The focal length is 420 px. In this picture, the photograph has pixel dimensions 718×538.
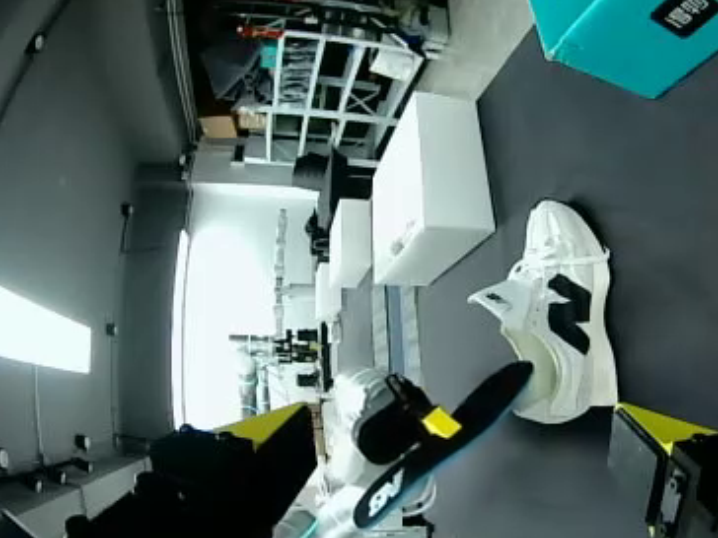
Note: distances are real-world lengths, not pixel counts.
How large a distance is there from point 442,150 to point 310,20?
287.7cm

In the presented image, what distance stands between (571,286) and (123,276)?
17.917 ft

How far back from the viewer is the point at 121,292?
4703 mm

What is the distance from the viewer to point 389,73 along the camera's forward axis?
3.557 m

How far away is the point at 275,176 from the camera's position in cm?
537.9

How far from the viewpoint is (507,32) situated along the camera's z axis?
2.118m

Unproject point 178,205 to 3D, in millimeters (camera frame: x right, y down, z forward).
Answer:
(-2456, -800, 5146)

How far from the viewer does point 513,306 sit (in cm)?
42.6

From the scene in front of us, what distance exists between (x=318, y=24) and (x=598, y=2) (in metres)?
3.402

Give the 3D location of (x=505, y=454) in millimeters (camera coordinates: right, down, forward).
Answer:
(247, 337, 657)

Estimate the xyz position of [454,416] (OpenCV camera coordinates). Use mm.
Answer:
(100, 165, 430)

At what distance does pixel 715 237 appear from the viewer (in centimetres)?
28.1

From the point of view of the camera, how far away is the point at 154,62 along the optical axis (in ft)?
11.324

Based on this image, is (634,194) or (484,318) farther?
(484,318)

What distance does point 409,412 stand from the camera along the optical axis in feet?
1.573

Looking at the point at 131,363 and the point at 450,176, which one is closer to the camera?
the point at 450,176

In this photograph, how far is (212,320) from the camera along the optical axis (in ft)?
16.137

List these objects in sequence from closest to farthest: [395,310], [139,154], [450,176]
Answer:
1. [450,176]
2. [395,310]
3. [139,154]

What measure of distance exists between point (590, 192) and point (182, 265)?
516.3 cm

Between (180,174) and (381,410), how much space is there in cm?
547.6

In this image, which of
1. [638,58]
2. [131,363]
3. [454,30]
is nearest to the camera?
[638,58]

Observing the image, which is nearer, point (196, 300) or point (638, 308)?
point (638, 308)

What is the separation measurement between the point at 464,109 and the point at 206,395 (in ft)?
15.703
